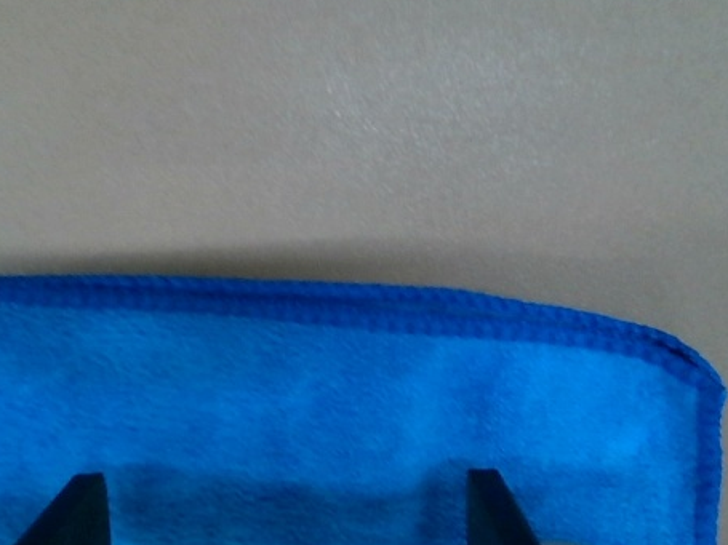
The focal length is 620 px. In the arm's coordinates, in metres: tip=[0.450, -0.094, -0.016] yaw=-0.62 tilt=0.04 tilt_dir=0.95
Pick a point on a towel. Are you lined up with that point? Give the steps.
Towel: at (293, 419)
Spot straight below the gripper: (288, 484)
Gap right in the picture ≈ 0.002 m
Gap up in the picture ≈ 0.023 m
Picture right, in the arm's axes = (cos(yaw), sin(yaw)) = (cos(-0.62), sin(-0.62)) = (0.814, -0.581)
Picture up, in the arm's axes = (-sin(yaw), cos(yaw)) = (0.581, 0.814)
Move = gap right · picture right + gap up · picture up = 0.002 · (0.814, -0.581) + 0.023 · (0.581, 0.814) = (0.015, 0.018) m
New position = tip + move = (0.450, -0.094) + (0.015, 0.018) = (0.465, -0.076) m
Distance to move = √(0.015² + 0.018²) = 0.023 m
Lined up (within 0.02 m)? 0.023 ≥ 0.02, so no
